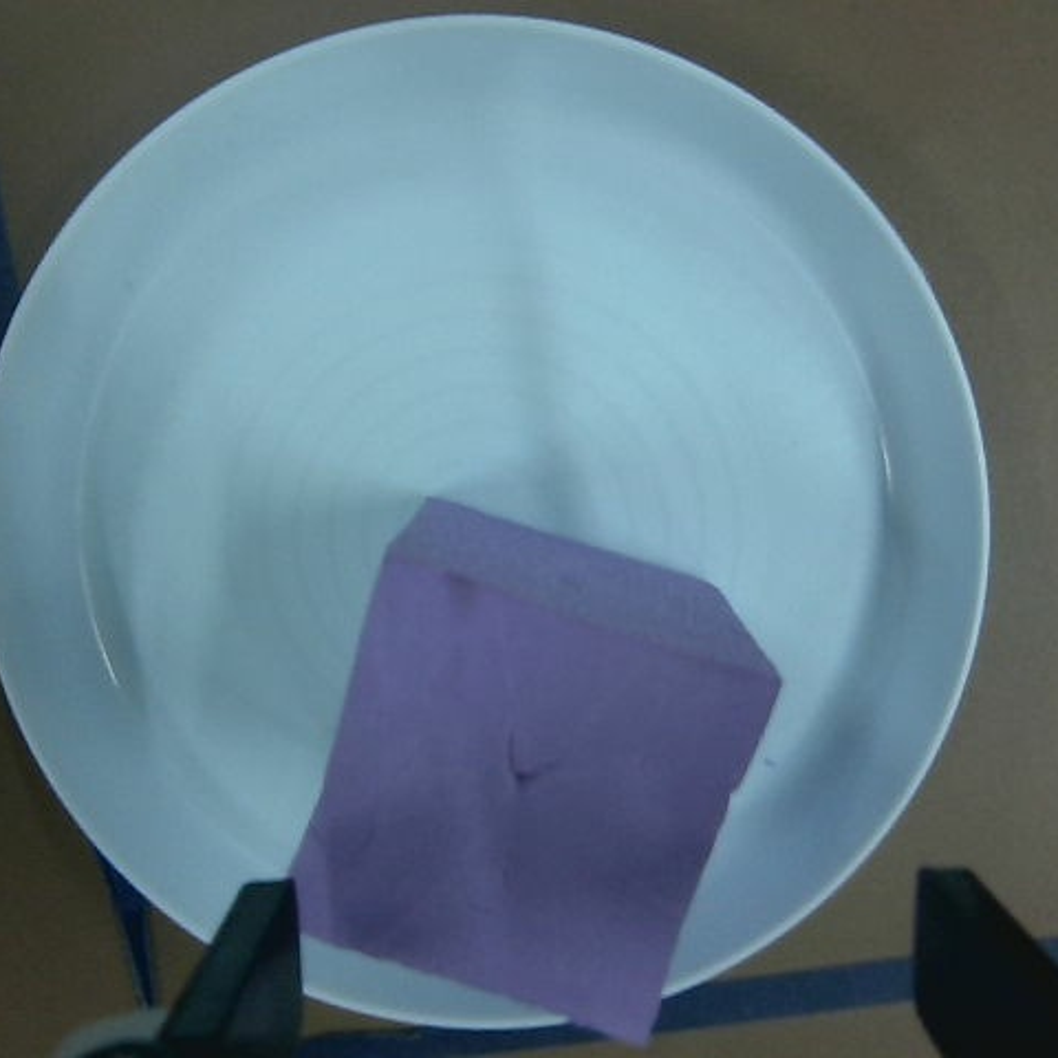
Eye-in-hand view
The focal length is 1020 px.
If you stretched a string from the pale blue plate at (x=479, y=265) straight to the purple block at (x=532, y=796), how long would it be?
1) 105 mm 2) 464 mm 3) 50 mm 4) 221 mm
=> 1) 105 mm
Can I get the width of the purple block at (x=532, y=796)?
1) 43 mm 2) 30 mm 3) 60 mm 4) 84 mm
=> 3) 60 mm
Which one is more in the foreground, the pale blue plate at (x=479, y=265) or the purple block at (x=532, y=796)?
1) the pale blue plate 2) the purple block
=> 2) the purple block
